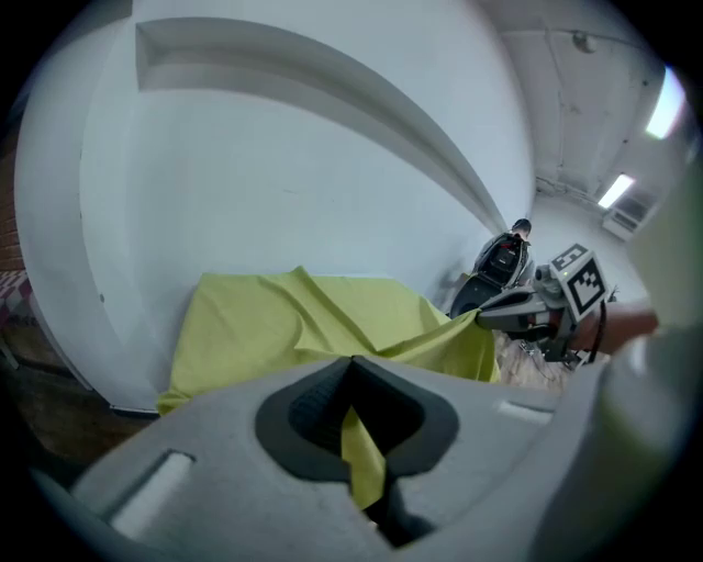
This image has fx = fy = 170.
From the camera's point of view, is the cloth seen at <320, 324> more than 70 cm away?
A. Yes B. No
B.
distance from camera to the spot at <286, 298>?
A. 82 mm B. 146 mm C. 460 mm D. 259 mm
C.
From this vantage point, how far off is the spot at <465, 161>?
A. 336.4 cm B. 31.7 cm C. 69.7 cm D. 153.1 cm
C.
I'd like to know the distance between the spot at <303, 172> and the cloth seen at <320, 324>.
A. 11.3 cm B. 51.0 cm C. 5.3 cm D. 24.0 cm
B.
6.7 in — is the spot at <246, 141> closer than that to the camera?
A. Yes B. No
B.
